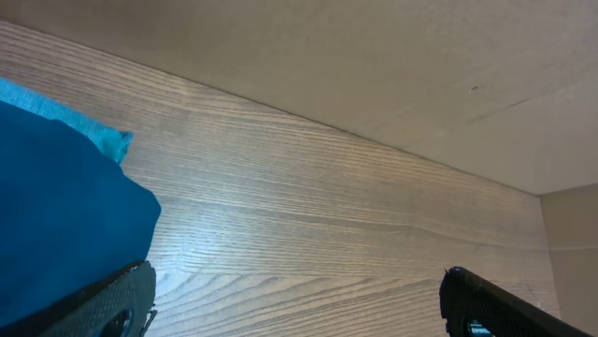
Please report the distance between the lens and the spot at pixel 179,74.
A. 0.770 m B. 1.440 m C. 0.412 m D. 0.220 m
C.

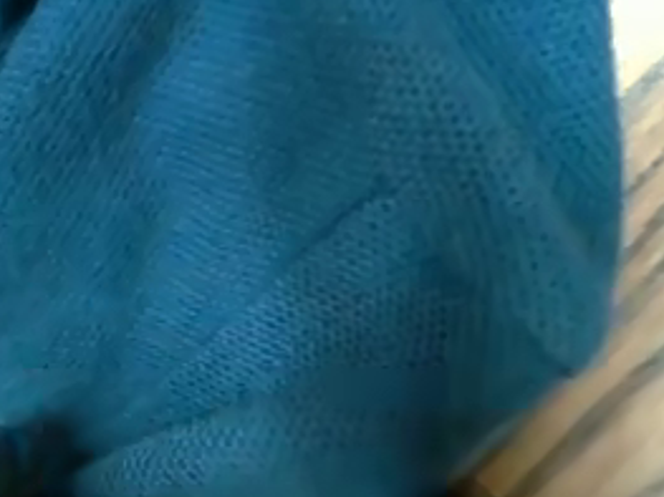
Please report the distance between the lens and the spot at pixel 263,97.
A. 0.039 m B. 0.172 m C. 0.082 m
C.

